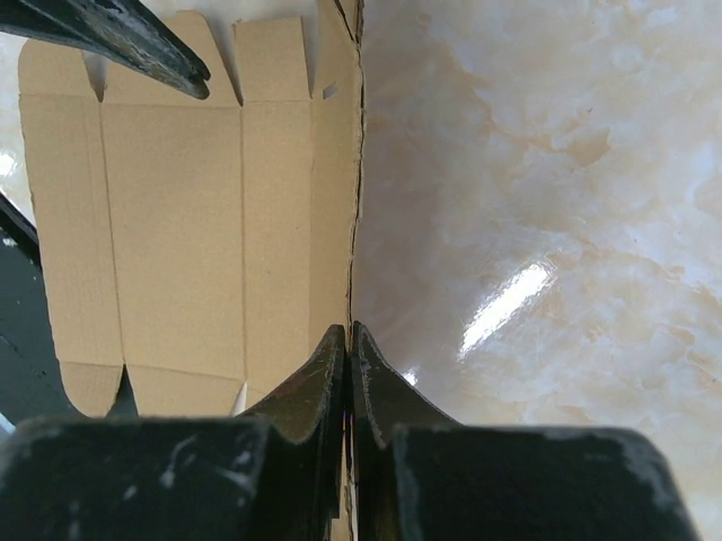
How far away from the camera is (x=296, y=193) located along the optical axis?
0.823 ft

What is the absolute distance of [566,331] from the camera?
24.5cm

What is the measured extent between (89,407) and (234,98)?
24.1 centimetres

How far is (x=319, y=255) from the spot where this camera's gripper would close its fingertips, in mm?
114

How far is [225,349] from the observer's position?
0.284 meters

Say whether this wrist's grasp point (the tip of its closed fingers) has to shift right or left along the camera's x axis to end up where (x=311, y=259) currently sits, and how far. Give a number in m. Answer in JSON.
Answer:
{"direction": "left", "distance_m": 0.025}

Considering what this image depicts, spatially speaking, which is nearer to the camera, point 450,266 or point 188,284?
point 450,266

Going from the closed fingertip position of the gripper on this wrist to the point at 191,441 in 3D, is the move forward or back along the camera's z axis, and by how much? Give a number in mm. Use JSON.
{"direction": "back", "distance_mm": 117}

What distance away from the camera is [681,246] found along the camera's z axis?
224 mm

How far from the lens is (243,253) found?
0.266 meters

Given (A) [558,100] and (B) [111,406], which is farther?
(B) [111,406]

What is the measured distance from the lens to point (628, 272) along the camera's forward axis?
0.760 ft

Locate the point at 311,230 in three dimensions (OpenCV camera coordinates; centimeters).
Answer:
(-2.8, -2.5, 25.4)

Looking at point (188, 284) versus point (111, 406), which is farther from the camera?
point (111, 406)

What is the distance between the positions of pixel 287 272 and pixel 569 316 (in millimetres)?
162

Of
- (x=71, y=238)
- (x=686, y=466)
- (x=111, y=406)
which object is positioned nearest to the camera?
(x=686, y=466)

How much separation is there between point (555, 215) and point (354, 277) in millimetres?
116

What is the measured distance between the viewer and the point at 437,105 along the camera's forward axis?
234mm

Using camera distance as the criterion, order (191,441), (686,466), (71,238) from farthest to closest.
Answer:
1. (71,238)
2. (686,466)
3. (191,441)

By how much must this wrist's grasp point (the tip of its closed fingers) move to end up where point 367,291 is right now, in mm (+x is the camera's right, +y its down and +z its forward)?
(7, -10, 114)

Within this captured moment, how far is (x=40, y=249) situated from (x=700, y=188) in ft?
1.286

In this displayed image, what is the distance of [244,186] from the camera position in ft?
0.839

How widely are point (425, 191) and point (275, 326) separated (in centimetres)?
12.2

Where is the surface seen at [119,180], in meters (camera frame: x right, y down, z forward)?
(-0.148, -0.057, 0.269)

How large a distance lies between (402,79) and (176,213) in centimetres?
15.3

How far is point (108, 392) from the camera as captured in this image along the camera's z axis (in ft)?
1.016

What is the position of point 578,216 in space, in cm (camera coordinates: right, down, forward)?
(11.4, -3.0, 23.1)
